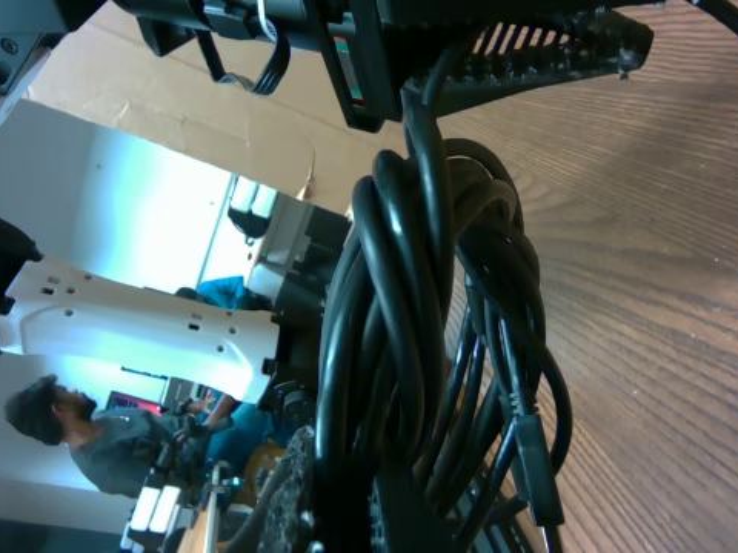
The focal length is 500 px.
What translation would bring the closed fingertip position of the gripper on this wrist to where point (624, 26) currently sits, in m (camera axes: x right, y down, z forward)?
(0.081, -0.112, 0.060)

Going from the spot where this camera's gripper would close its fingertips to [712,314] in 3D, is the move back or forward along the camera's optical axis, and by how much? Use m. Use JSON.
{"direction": "forward", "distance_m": 0.157}

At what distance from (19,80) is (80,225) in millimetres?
3636

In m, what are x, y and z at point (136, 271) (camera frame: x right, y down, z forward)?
(-1.658, -0.039, 3.520)

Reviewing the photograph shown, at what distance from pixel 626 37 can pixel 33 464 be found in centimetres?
447.3

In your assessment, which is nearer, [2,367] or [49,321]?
[49,321]

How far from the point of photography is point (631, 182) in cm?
33.0

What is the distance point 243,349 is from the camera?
0.393 meters

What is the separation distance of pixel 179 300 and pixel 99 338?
0.063m

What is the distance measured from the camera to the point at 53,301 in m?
0.350

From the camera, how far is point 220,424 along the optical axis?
1738 mm

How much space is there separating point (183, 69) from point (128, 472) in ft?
4.582

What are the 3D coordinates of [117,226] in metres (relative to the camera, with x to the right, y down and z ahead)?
(-1.738, -0.346, 3.412)

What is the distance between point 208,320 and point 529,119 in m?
0.343

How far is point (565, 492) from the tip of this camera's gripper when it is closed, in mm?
258

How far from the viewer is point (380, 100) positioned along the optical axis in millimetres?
179

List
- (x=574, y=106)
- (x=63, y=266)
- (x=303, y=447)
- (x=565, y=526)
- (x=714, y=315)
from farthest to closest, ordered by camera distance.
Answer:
1. (x=574, y=106)
2. (x=63, y=266)
3. (x=565, y=526)
4. (x=714, y=315)
5. (x=303, y=447)

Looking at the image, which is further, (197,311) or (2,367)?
(2,367)

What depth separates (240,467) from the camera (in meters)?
1.680

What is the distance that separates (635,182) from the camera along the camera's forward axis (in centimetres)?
32.5

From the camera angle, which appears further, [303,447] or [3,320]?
[3,320]

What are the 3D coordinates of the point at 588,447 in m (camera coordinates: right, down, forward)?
(0.130, 0.102, 0.297)

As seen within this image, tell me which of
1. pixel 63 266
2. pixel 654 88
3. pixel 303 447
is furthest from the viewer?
pixel 63 266

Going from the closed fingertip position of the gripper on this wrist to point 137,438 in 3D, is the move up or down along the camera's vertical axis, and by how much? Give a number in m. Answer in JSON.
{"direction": "down", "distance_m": 0.521}

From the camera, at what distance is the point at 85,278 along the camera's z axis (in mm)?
372

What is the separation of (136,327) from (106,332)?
0.81 inches

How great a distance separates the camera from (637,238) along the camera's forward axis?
1.022 ft
